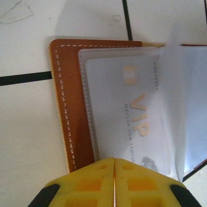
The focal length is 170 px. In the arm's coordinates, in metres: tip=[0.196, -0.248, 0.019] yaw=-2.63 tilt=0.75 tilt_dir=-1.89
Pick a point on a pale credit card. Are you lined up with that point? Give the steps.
Pale credit card: pixel (133, 117)
Where the gripper would land if lowered vertically: (103, 161)
Offset right in the picture ≈ 0.016 m
Offset up in the picture ≈ 0.027 m
Picture right, in the arm's axes = (cos(yaw), sin(yaw)) = (cos(-2.63), sin(-2.63)) = (-0.872, -0.490)
Picture up, in the arm's axes = (-sin(yaw), cos(yaw)) = (0.490, -0.872)
Move = offset right × picture right + offset up × picture up = 0.016 × (-0.872, -0.490) + 0.027 × (0.490, -0.872) = (-0.001, -0.031) m
Goal = tip + move = (0.196, -0.248) + (-0.001, -0.031) = (0.195, -0.279) m
Distance to move = √((-0.001)² + (-0.031)²) = 0.031 m
Lined up (within 0.02 m)? 0.031 ≥ 0.02, so no
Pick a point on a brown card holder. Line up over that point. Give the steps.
Brown card holder: pixel (67, 108)
Where the gripper would land if lowered vertically: (103, 161)
Offset right in the picture ≈ -0.024 m
Offset up in the picture ≈ 0.032 m
Picture right, in the arm's axes = (cos(yaw), sin(yaw)) = (cos(-2.63), sin(-2.63)) = (-0.872, -0.490)
Picture up, in the arm's axes = (-sin(yaw), cos(yaw)) = (0.490, -0.872)
Move = offset right × picture right + offset up × picture up = -0.024 × (-0.872, -0.490) + 0.032 × (0.490, -0.872) = (0.037, -0.016) m
Goal = tip + move = (0.196, -0.248) + (0.037, -0.016) = (0.233, -0.264) m
Distance to move = √(0.037² + (-0.016)²) = 0.040 m
Lined up before the move (within 0.02 m)? 0.040 ≥ 0.02, so no
